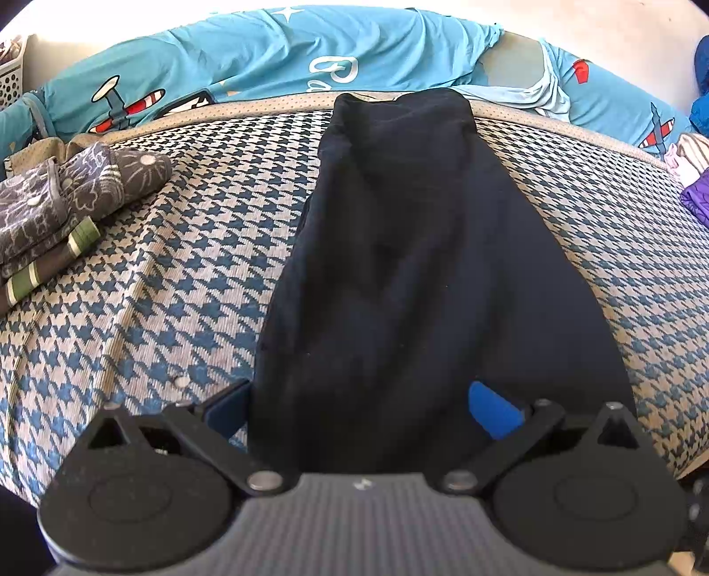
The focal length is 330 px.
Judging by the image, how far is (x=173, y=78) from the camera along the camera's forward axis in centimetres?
37.2

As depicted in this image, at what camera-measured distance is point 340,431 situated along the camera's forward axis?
0.440 ft

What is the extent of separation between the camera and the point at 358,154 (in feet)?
0.88

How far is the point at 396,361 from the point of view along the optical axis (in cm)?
15.9

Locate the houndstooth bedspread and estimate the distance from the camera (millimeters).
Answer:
[177, 287], 195 millimeters

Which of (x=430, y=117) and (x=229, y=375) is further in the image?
(x=430, y=117)

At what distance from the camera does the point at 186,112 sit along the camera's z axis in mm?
389

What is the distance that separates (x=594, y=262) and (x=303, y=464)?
10.94 inches

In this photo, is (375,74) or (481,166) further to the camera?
(375,74)

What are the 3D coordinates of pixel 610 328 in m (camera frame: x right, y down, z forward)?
(0.178, 0.016, 0.188)

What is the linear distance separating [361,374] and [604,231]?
1.018 ft

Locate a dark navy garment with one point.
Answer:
[399,266]

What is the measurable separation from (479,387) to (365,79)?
0.48 metres

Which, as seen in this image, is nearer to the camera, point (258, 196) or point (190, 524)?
point (190, 524)

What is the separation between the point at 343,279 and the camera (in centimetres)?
18.3

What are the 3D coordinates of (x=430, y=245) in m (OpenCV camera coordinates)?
(0.046, -0.040, 0.218)

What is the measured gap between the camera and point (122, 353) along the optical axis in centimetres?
15.5

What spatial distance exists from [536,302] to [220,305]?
0.20 meters

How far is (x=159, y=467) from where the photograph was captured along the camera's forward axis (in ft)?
0.19
